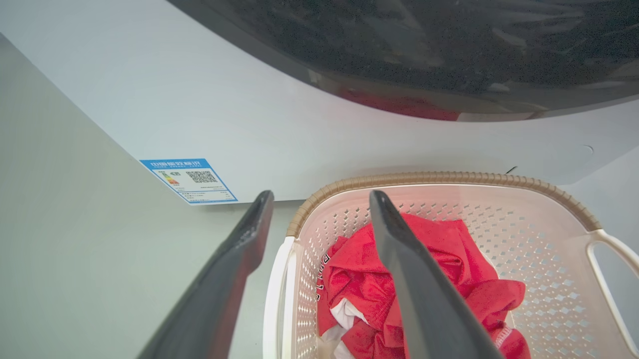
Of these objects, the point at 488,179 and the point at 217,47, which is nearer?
the point at 217,47

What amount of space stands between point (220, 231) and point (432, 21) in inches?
14.33

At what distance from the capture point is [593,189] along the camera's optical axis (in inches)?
16.68

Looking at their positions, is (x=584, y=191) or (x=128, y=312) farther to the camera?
(x=584, y=191)

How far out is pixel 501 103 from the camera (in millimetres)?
167

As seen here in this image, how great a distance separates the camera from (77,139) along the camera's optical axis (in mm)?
444

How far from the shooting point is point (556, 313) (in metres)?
0.228

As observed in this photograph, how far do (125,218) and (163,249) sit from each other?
92mm

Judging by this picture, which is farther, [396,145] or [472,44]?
[396,145]

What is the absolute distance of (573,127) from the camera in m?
0.245

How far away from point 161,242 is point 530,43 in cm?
46.6

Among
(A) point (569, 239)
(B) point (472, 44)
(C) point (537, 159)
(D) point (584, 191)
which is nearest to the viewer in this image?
(B) point (472, 44)

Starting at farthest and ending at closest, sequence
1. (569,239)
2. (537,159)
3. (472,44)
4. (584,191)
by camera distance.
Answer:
(584,191) > (537,159) > (569,239) > (472,44)

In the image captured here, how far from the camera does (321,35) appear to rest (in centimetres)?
13.5

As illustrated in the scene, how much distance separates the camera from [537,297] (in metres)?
0.248

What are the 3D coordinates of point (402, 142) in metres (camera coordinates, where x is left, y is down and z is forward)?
(-0.089, -0.052, 0.263)

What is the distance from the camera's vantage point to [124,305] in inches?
12.74

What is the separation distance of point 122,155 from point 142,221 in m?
0.151

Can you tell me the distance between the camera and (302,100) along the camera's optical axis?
8.35 inches

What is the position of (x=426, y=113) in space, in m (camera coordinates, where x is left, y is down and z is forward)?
(-0.078, -0.057, 0.178)

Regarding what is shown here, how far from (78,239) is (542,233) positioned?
2.038ft

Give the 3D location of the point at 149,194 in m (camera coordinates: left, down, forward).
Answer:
(0.289, 0.007, 0.404)

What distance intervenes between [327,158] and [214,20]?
0.184 metres
